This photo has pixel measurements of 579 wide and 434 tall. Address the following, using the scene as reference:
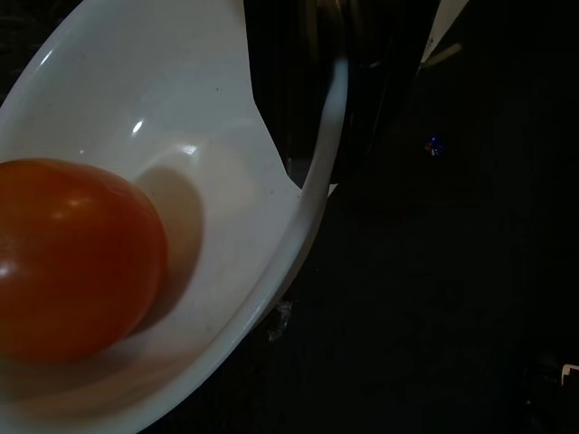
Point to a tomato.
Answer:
[73, 258]

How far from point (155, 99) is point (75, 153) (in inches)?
1.73

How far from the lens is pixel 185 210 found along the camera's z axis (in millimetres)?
146

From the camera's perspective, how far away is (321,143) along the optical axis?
0.229 feet

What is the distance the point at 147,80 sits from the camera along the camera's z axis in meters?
0.161

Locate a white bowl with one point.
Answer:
(227, 227)

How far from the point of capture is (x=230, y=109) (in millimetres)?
147

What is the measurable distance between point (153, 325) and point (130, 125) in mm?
93

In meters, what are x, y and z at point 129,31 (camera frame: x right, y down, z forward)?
(-0.067, -0.077, 0.154)

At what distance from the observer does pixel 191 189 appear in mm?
150

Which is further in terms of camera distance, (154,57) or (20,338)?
(154,57)

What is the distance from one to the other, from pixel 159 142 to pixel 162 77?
0.028 meters

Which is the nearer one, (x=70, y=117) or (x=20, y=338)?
(x=20, y=338)

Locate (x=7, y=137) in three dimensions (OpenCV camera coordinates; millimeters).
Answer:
(-121, -32, 156)

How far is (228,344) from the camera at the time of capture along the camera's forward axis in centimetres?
7.1

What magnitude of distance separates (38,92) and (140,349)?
12.0 cm

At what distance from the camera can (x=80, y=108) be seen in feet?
0.539

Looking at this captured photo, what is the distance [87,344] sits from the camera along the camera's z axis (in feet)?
0.341
